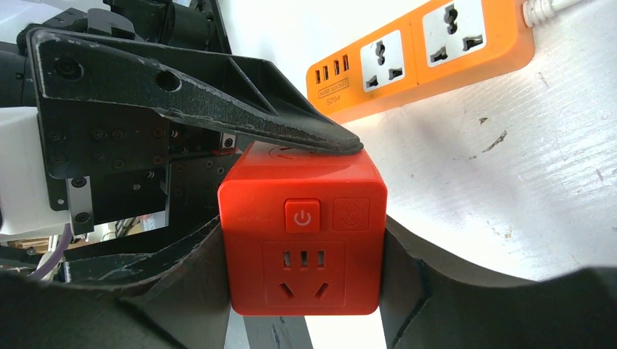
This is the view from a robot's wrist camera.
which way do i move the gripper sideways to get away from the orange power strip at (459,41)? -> left
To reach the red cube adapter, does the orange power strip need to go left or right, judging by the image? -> left
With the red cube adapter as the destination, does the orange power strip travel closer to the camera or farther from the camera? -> closer
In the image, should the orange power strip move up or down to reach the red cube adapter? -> down
